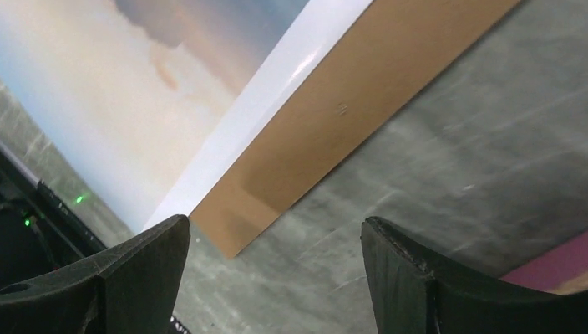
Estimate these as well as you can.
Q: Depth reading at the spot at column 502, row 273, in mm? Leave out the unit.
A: 134
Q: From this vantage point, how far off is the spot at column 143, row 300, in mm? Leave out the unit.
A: 101
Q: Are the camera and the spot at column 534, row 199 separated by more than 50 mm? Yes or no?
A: yes
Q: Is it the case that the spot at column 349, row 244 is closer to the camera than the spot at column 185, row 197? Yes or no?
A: yes
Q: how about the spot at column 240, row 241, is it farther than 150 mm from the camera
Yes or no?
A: yes
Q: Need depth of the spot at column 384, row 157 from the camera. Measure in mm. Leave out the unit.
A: 139
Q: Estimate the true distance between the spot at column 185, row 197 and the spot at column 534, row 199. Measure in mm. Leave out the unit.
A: 157
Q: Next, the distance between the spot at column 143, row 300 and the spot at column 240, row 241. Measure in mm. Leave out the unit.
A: 88
